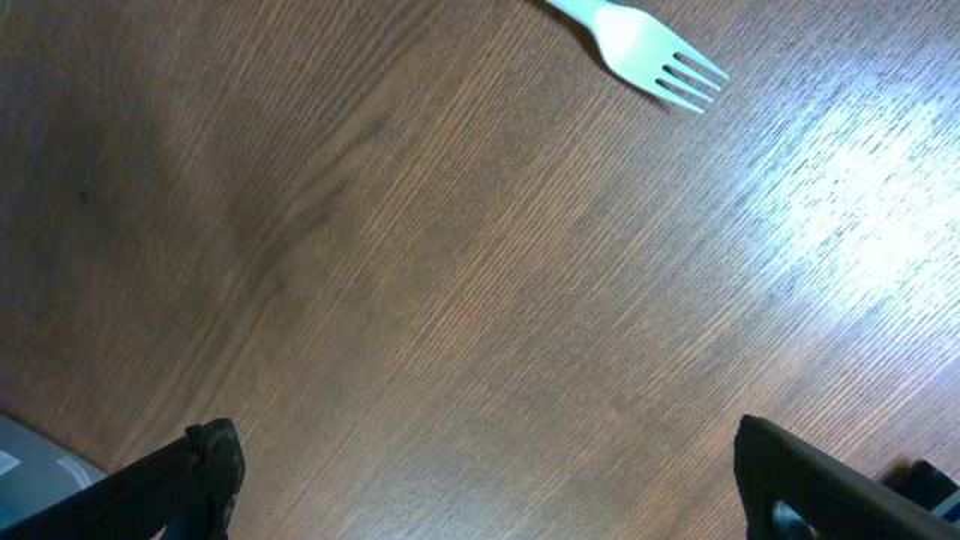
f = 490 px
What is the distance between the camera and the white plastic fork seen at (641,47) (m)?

around 0.205 metres

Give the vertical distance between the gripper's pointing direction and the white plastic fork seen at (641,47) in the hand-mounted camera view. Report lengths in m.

0.071 metres up

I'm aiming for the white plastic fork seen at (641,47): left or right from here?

right

